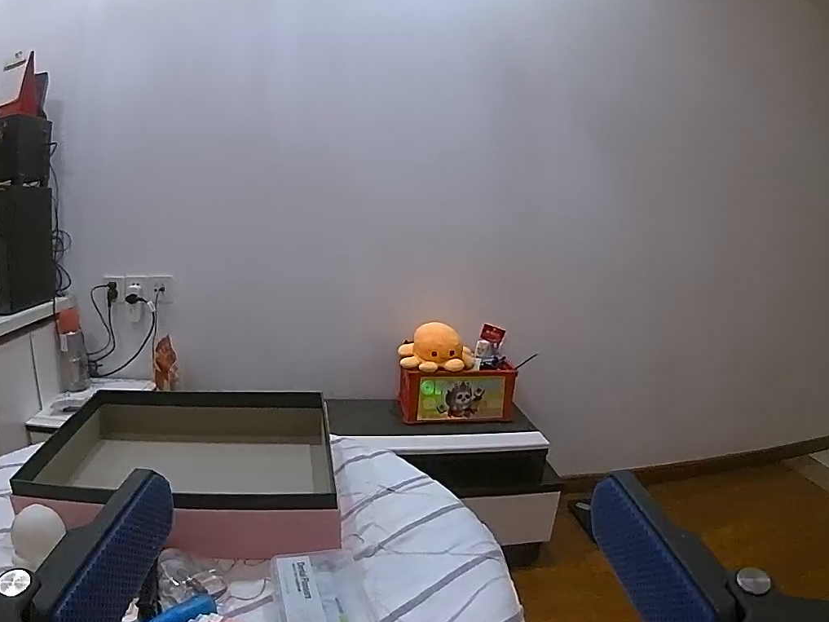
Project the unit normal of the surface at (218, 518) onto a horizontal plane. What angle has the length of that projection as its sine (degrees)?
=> 85 deg
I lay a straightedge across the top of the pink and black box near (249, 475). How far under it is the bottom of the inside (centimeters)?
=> 5.2 centimetres
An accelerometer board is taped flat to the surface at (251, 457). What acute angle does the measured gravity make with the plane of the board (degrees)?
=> 89 deg
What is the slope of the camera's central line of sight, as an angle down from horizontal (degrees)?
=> 10 deg
